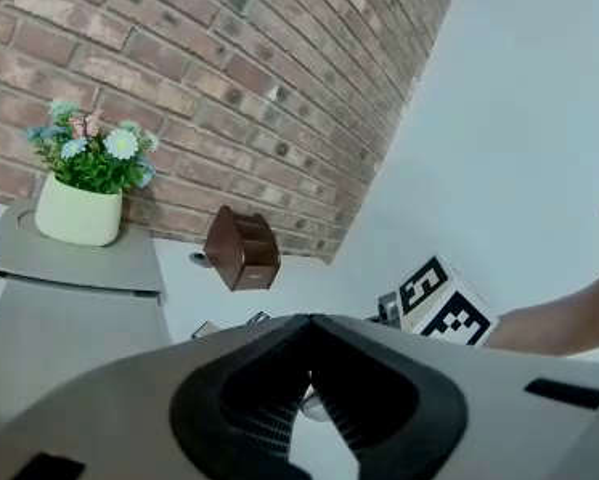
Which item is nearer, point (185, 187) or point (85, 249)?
point (85, 249)

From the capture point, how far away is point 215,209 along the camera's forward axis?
21.85 inches

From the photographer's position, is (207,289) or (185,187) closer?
(207,289)

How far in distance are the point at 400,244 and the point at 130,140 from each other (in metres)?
0.79

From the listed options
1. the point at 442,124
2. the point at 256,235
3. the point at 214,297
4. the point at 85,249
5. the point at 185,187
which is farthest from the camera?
the point at 442,124

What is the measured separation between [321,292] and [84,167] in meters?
0.58

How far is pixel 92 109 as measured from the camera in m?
0.30

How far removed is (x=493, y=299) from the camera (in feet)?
1.94

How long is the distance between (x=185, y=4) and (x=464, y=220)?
35.01 inches

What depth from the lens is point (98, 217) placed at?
28.2 cm

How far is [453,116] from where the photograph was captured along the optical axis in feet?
2.24

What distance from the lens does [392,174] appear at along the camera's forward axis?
0.83 meters

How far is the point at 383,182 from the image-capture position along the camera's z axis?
0.85 meters

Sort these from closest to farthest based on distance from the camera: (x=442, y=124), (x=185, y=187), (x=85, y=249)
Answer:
1. (x=85, y=249)
2. (x=185, y=187)
3. (x=442, y=124)

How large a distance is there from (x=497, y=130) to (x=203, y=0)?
0.87 metres

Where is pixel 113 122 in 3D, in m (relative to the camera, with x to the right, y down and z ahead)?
(-0.332, -0.194, 0.336)

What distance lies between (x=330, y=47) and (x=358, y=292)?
2.381 ft

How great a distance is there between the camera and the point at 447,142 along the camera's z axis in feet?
2.29

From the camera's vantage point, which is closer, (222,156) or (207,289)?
(207,289)

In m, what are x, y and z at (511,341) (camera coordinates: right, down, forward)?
(0.195, 0.103, 0.181)

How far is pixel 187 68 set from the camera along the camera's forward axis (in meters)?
0.36

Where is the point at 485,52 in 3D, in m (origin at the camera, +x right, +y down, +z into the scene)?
(0.684, -0.657, 0.583)

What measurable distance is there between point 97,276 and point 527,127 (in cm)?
105.8
